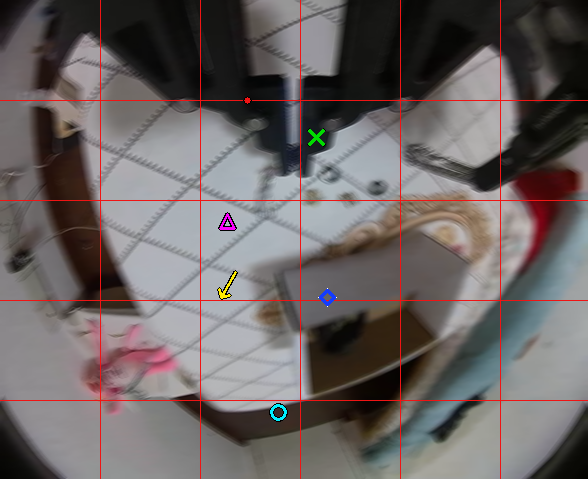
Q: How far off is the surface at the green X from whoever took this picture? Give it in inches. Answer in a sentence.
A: The photo places the surface at the green X at a depth of 3.1 inches.
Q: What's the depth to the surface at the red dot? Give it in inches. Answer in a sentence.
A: Relative to the camera, the surface at the red dot sits at a depth of 2.3 inches.
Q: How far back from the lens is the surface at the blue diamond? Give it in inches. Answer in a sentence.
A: From the look of it, the surface at the blue diamond is 6.4 inches from the camera.
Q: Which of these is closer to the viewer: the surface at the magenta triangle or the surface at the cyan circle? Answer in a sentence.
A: Comparing how far the surface at the magenta triangle and the surface at the cyan circle are from the camera, the nearer is the surface at the magenta triangle.
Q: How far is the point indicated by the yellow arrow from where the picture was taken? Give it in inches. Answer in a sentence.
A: The distance from the camera to the point indicated by the yellow arrow is 7.7 inches.
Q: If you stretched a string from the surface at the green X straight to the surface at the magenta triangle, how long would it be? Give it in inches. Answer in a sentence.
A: The real-world distance between the surface at the green X and the surface at the magenta triangle is approximately 4.3 inches.
